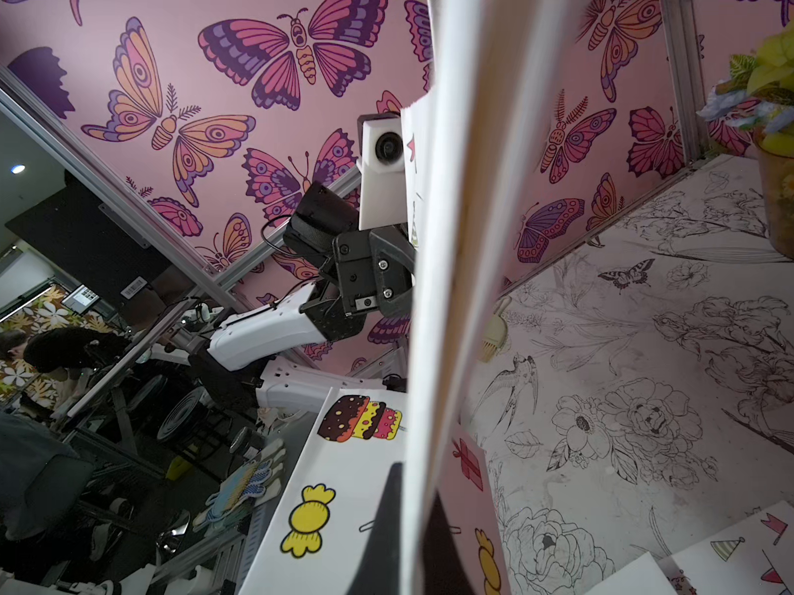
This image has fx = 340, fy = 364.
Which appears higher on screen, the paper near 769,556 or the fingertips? The fingertips are higher in the photo.
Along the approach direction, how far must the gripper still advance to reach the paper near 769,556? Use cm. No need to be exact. Estimated 12 cm.
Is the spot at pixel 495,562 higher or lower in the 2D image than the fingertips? The spot at pixel 495,562 is lower in the 2D image.
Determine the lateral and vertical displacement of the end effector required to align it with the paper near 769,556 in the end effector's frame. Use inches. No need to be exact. The gripper should go 13 in to the right and 10 in down.
